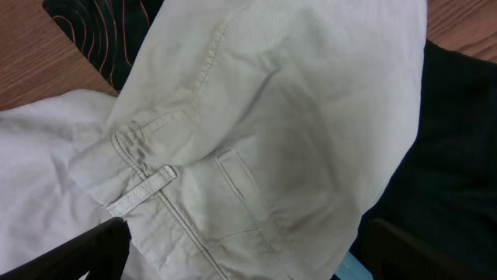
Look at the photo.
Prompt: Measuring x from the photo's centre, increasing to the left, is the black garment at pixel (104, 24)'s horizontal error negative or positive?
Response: Positive.

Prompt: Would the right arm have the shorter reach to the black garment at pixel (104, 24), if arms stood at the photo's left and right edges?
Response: No.

